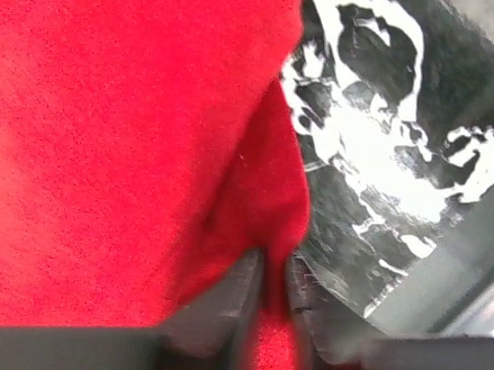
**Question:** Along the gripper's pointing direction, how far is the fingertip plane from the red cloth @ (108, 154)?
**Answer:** approx. 0.016m

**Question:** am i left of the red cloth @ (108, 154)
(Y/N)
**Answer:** N

